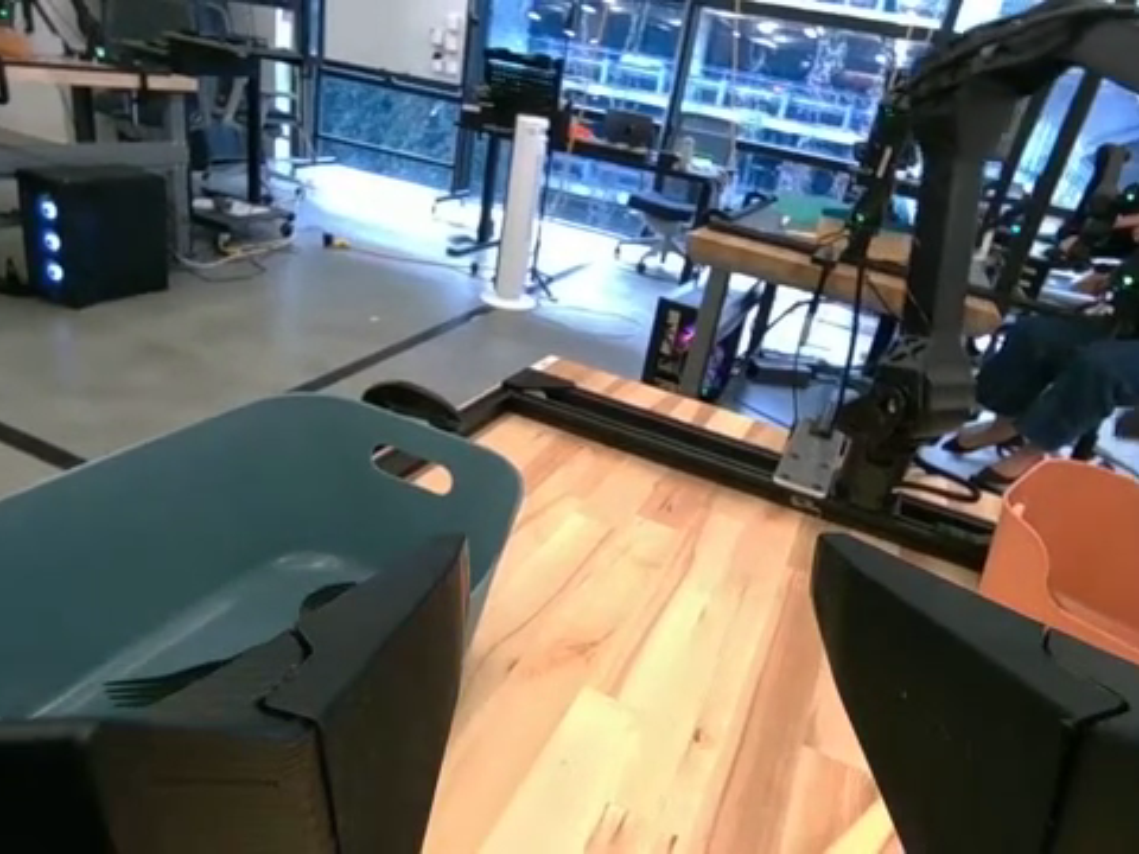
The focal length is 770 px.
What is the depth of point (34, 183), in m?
2.67
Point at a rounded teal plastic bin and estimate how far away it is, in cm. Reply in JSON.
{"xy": [124, 572], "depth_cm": 40.3}
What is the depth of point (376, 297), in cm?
352.2
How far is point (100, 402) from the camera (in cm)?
225.5
